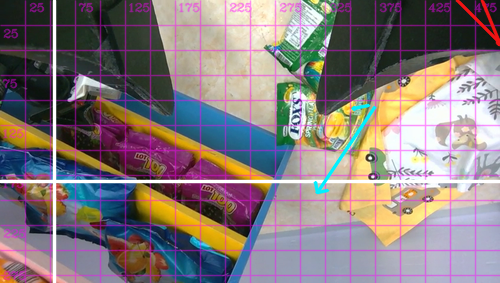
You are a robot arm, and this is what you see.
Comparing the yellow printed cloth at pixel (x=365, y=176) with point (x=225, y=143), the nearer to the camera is the yellow printed cloth at pixel (x=365, y=176).
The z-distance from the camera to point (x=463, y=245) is 0.469 m.
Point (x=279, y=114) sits 0.517 m from the camera.
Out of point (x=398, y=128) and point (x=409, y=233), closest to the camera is point (x=398, y=128).
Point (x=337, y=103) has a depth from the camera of 0.119 m.
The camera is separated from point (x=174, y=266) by 0.337 m.
